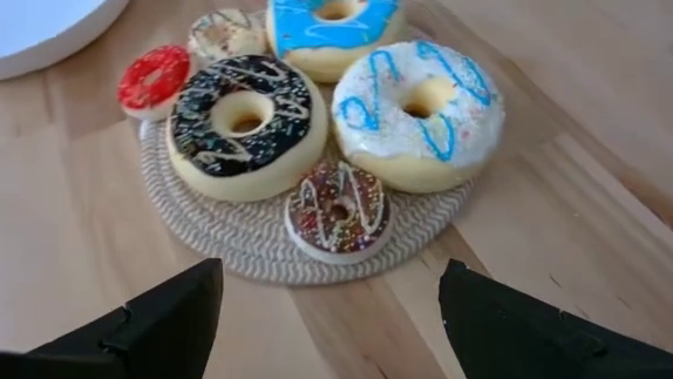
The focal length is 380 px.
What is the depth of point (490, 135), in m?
0.165
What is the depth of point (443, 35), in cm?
25.0
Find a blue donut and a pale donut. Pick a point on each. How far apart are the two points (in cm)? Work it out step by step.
Blue donut: pixel (330, 22), depth: about 20.3 cm
Pale donut: pixel (224, 34), depth: about 21.9 cm
Gap in the image plane: about 6.0 cm
Depth gap = 21.9 - 20.3 = 1.6 cm
Total distance = sqrt(gap in the image plane^2 + depth gap^2) = sqrt(6.0^2 + 1.6^2) = 6.2 cm
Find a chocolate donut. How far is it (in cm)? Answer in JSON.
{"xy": [239, 122], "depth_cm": 18.9}
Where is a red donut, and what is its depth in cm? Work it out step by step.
Location: (154, 75)
Edges: (132, 115), (174, 44)
Size in the image = sqrt((174 - 132)^2 + (115 - 44)^2) = 82 px
Physical size: about 4.7 cm
Depth = focal length * physical size / size in the image = 380 * 4.7 / 82 = 21.8 cm
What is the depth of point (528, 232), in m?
0.181
